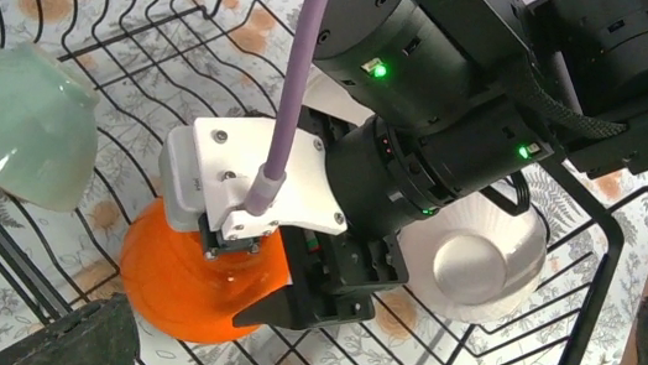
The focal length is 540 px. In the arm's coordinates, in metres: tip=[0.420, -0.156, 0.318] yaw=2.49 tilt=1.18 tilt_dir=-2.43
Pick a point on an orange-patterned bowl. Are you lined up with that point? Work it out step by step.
Orange-patterned bowl: at (191, 291)
Where the gripper would land, going straight down: below the picture
Offset right in the picture: about -0.010 m
Offset up in the picture: about 0.097 m
Picture right, in the arm's axes = (cos(yaw), sin(yaw)) = (cos(2.49), sin(2.49)) = (-0.795, 0.606)
Picture up, in the arm's axes = (-sin(yaw), cos(yaw)) = (-0.606, -0.795)
Move = offset right * picture right + offset up * picture up = -0.010 * (-0.795, 0.606) + 0.097 * (-0.606, -0.795) = (-0.051, -0.083) m
Goal = tip + move = (0.420, -0.156) + (-0.051, -0.083) = (0.369, -0.239) m
Distance to move = sqrt((-0.051)^2 + (-0.083)^2) = 0.097 m
Lined up (within 0.02 m)? 0.097 >= 0.02, so no
